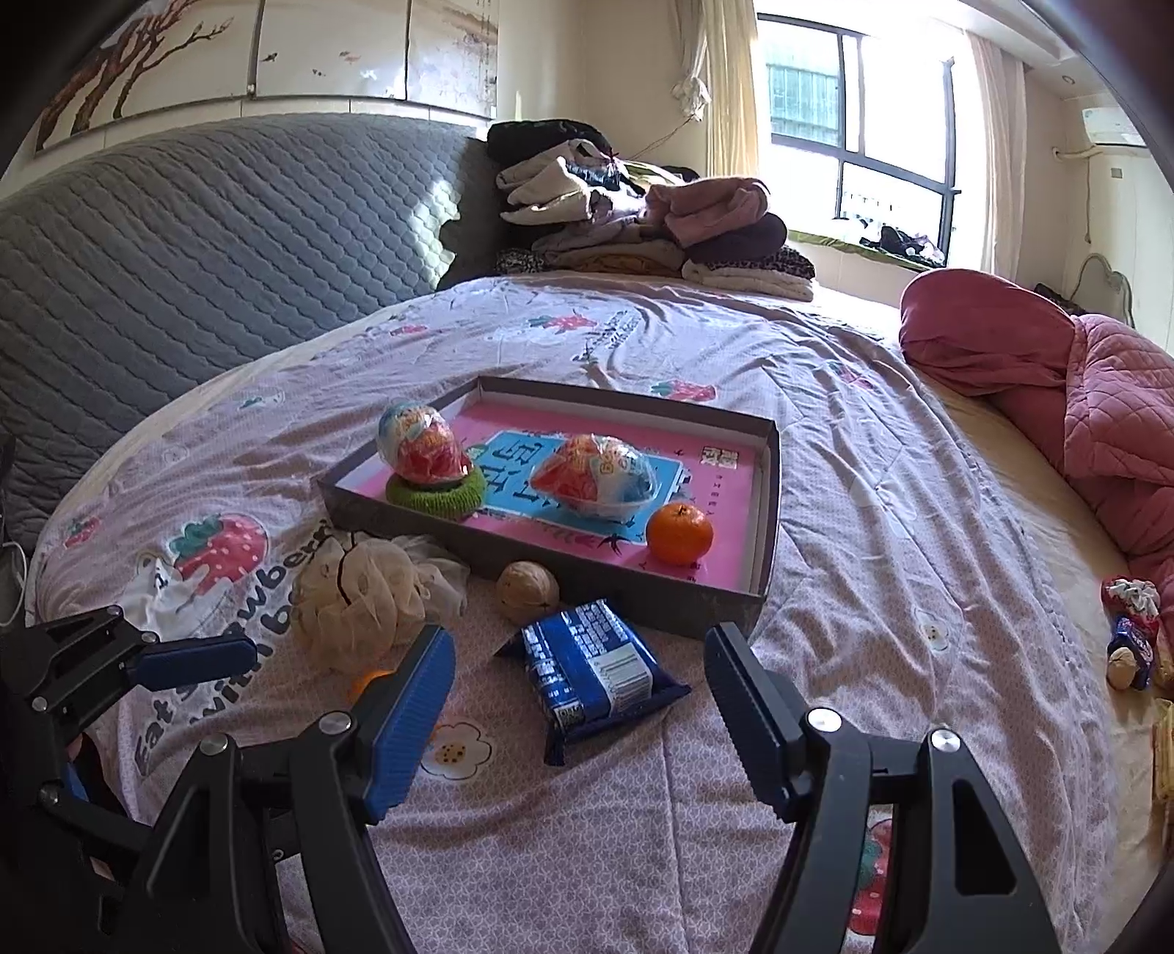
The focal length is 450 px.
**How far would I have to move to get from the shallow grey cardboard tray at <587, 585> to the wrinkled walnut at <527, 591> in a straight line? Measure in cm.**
3.3 cm

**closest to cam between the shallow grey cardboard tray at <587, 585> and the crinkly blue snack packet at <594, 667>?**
the crinkly blue snack packet

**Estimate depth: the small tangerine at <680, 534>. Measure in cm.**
24.3 cm

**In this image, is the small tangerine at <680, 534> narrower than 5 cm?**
yes

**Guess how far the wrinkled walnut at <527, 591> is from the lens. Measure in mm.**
212 mm

